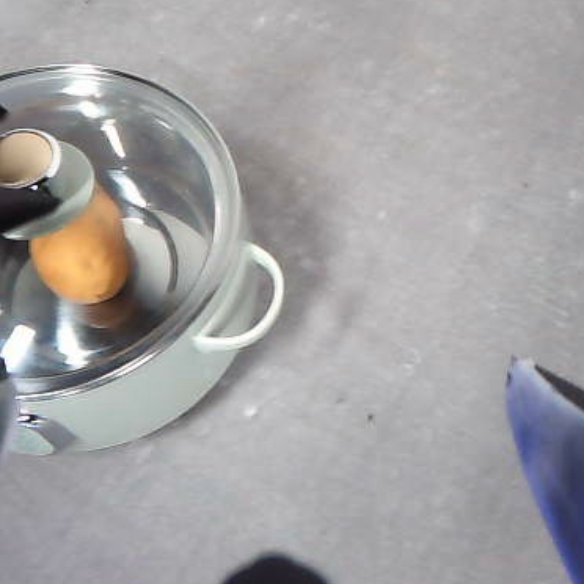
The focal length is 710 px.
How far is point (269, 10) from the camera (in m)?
0.70
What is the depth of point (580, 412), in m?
0.11
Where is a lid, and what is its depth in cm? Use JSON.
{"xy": [142, 164], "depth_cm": 51.8}
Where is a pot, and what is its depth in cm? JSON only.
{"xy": [220, 319], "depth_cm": 42.5}
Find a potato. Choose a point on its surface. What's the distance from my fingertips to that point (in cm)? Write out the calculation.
Where the fingertips would meet: at (262, 374), depth ≈ 13.4 cm
Potato: at (80, 256), depth ≈ 46.4 cm
Forward = object depth − fingertip depth = 46.4 − 13.4 = 33.0 cm
Right of the fingertips ≈ -12.0 cm
Down from the fingertips ≈ -1.4 cm
Distance = √(forward² + right² + down²) = √(33.0² + (-12.0)² + (-1.4)²) = 35.1 cm
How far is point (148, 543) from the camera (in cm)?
47.5
